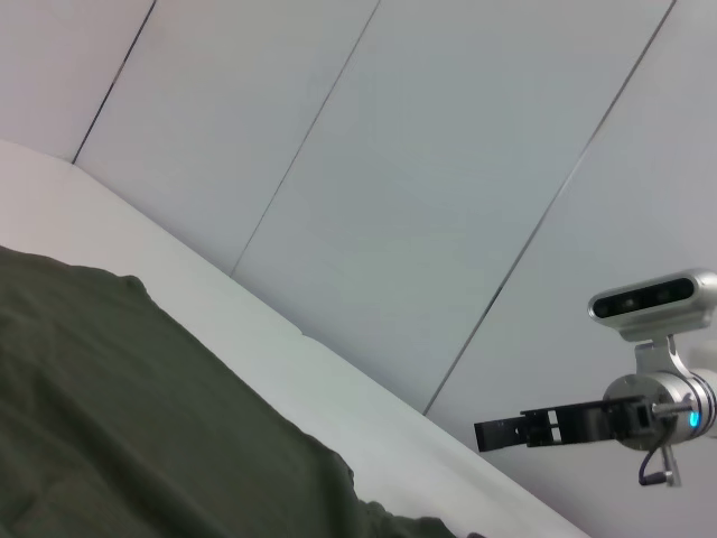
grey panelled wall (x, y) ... (426, 168)
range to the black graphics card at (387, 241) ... Not visible
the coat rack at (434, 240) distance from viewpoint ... Can't see any coat rack
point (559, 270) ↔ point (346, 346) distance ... 32 centimetres
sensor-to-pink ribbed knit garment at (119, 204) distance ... Pink ribbed knit garment not found
